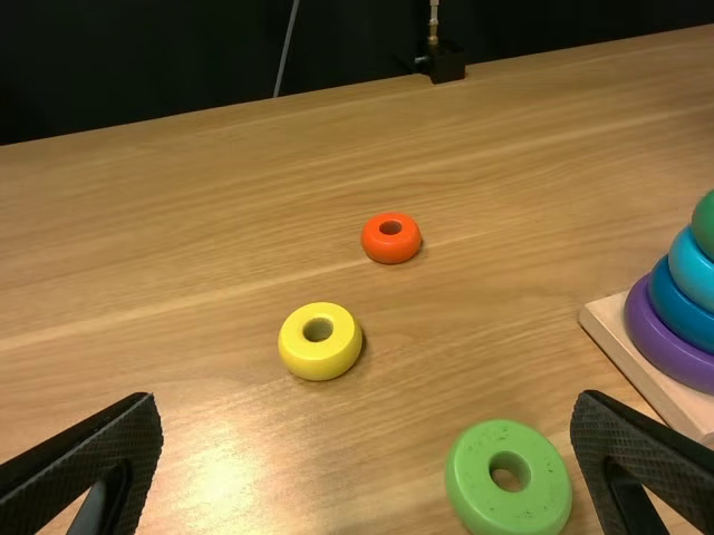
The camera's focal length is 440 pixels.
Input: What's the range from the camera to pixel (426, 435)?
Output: Around 21.9 centimeters.
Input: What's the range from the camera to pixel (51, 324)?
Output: Around 29.7 centimeters.
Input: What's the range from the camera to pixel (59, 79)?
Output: Around 59.3 centimeters.
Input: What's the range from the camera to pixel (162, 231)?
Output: Around 37.0 centimeters.
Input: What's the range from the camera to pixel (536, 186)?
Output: Around 37.6 centimeters.
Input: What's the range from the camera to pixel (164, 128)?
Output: Around 53.0 centimeters.
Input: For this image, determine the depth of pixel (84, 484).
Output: Around 6.1 centimeters.
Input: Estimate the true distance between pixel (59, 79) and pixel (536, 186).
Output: Around 63.3 centimeters.
